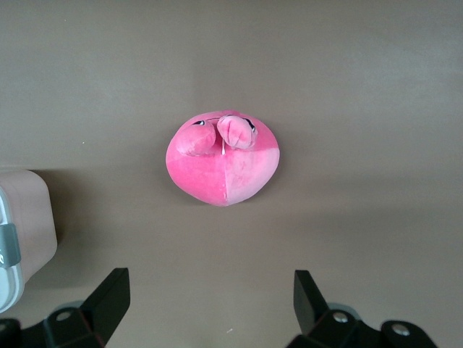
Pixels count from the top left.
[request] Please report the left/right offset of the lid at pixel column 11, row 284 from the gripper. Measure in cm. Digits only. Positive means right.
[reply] -32.9
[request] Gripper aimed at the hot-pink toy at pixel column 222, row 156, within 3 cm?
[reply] No
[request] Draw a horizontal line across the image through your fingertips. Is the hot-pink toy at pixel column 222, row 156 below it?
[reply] No
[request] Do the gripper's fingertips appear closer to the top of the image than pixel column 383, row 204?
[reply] No
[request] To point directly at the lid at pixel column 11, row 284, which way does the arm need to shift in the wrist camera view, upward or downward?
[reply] down
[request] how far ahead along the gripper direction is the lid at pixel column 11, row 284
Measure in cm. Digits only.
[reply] 25.4
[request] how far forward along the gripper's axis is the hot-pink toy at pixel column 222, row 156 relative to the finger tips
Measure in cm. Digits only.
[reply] 23.7
